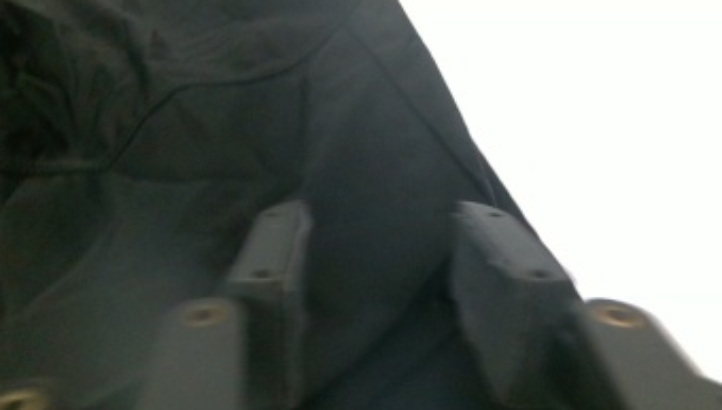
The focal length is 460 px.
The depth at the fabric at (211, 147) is 20 cm.
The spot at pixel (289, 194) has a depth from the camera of 19 cm.
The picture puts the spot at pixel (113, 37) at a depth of 23 cm.
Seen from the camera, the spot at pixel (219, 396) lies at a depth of 5 cm.
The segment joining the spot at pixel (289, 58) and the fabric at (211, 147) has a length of 6 cm.
